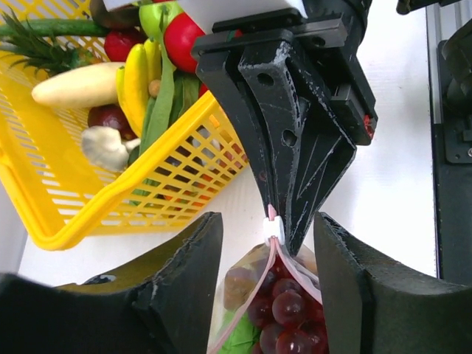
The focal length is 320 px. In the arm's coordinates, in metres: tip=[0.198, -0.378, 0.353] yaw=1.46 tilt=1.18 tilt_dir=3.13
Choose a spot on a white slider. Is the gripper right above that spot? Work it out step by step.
White slider: at (273, 228)
Where the gripper would land: (283, 231)
Error right in the image ≈ -0.005 m
Error up in the image ≈ 0.000 m
Image right, in the arm's axes = (cos(yaw), sin(yaw)) = (cos(1.46), sin(1.46)) = (0.111, 0.994)
Image up, in the arm's axes = (-sin(yaw), cos(yaw)) = (-0.994, 0.111)
Move = error right · image right + error up · image up = -0.005 · (0.111, 0.994) + 0.000 · (-0.994, 0.111) = (-0.001, -0.005) m
Goal = tip + move = (0.198, -0.378) + (-0.001, -0.005) = (0.197, -0.383) m
Distance to move = √((-0.001)² + (-0.005)²) = 0.005 m
Lined up (within 0.02 m)? 0.005 < 0.02, so yes
